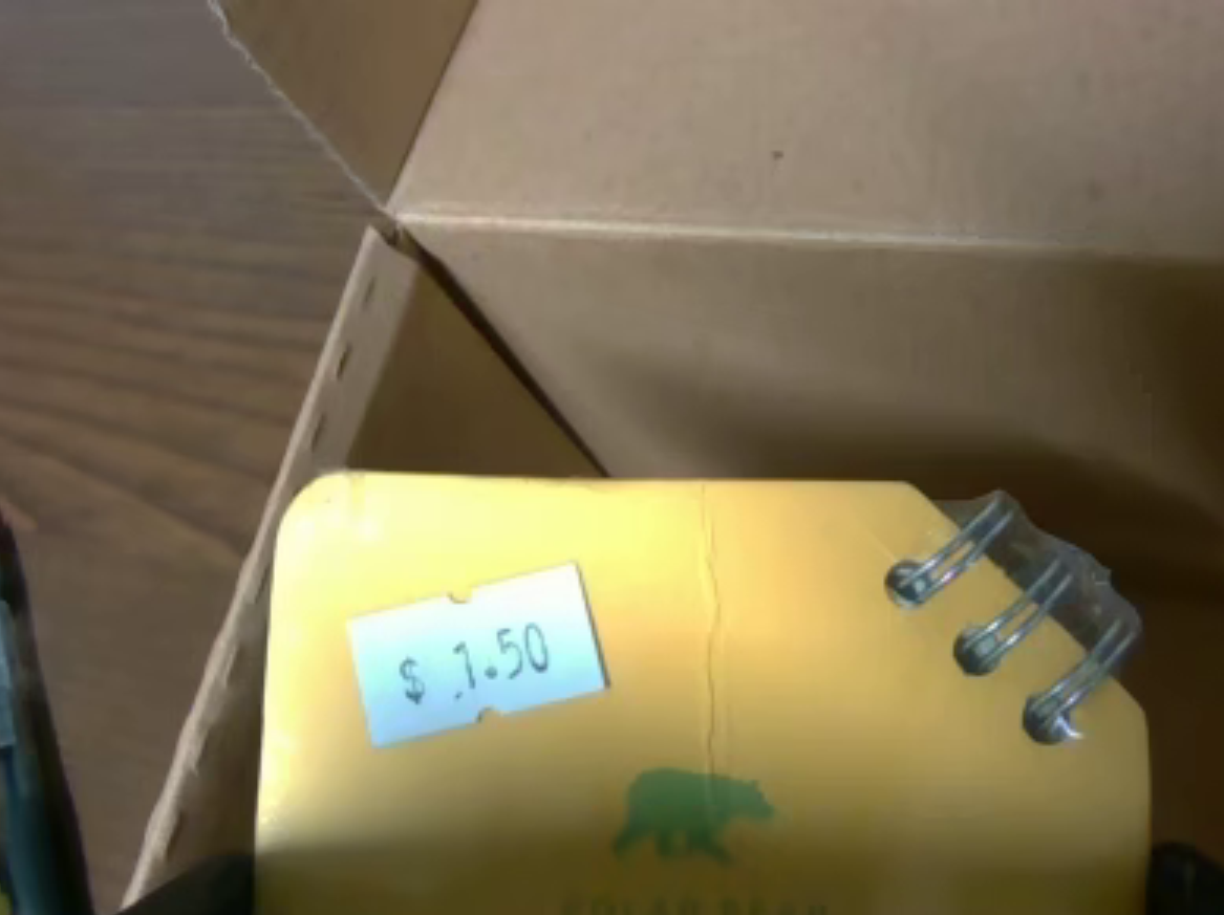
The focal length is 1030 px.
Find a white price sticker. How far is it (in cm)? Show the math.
Position in the image: (476, 658)
Edge pixels: (358, 685), (590, 626)
Size in the image = √((590 − 358)² + (685 − 626)²) = 239 px
True size ≈ 2.0 cm
Distance from the camera = focal length × true size ÷ size in the image = 1030 × 2.0 ÷ 239 = 8.6 cm
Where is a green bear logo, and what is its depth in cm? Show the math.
Position in the image: (693, 815)
Edge pixels: (624, 808), (765, 821)
Size in the image = √((765 − 624)² + (821 − 808)²) = 142 px
True size ≈ 1.2 cm
Distance from the camera = focal length × true size ÷ size in the image = 1030 × 1.2 ÷ 142 = 8.7 cm
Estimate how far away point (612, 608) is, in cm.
8.9
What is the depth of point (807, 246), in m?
0.122
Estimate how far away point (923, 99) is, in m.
0.122
